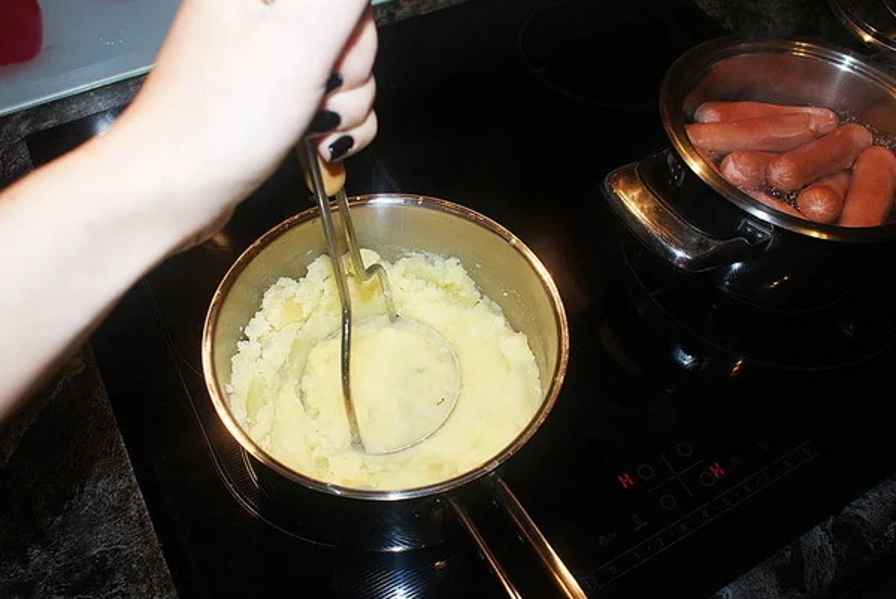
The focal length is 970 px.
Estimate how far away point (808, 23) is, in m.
0.791
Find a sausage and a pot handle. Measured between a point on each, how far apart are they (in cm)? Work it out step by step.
Sausage: pixel (759, 133), depth ~ 59.3 cm
Pot handle: pixel (672, 226), depth ~ 53.2 cm
Gap across the image ~ 9.1 cm
Depth gap = 59.3 - 53.2 = 6.1 cm
Distance = sqrt(gap across the image**2 + depth gap**2) = sqrt(9.1**2 + 6.1**2) = 11.0 cm
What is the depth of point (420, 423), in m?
0.532
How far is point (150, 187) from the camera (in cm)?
36.6
